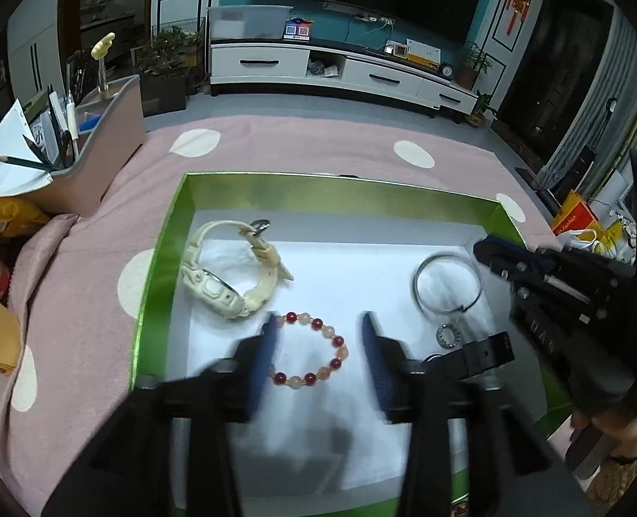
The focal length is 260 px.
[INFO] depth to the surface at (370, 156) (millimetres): 331
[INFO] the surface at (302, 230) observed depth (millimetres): 208
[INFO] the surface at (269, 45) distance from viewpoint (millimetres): 1097
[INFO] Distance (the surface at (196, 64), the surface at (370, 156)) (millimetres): 1639
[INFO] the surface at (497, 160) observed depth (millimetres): 447
